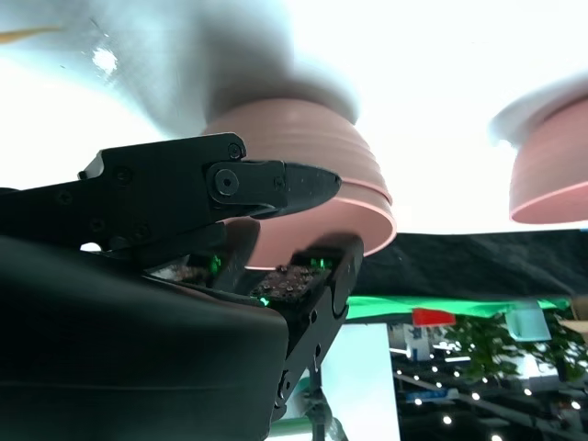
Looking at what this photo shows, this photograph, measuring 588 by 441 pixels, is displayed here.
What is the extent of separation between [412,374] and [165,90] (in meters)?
6.273

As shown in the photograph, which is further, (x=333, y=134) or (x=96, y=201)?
(x=333, y=134)

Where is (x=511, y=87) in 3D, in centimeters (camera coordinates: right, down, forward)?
(12.1, -7.6, 20.2)

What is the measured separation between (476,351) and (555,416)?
220.4 centimetres

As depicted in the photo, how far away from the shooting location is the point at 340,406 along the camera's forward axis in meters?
1.843

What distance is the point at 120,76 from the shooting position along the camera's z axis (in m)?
0.168

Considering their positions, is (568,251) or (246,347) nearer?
(246,347)

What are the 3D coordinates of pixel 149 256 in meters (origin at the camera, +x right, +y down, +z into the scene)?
(-0.033, 0.008, 0.080)

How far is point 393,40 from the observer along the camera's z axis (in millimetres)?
159

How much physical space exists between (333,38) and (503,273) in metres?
0.832

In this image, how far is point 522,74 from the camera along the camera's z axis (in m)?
0.191

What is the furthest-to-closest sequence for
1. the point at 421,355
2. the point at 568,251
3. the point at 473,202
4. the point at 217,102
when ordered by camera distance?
the point at 421,355 → the point at 568,251 → the point at 473,202 → the point at 217,102

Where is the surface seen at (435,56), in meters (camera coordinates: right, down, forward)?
(0.066, -0.079, 0.172)

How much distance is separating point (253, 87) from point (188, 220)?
4.71 inches

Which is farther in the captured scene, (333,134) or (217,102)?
(217,102)

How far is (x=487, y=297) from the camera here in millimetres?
813

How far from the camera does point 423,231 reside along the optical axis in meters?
0.536

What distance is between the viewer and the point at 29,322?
5.1cm

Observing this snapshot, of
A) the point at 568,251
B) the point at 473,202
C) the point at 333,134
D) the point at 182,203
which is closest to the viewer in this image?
the point at 182,203

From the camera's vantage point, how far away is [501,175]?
1.110 ft

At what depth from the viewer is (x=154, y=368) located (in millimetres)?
63

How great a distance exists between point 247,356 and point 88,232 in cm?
4.2
